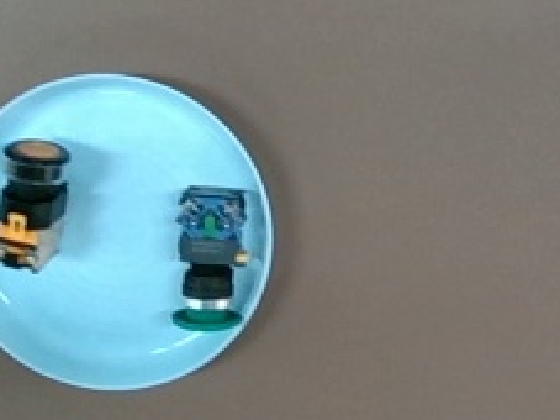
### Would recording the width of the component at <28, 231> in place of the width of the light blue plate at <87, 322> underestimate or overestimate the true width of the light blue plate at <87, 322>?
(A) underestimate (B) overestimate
(A) underestimate

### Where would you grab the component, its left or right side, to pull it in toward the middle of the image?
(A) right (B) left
(A) right

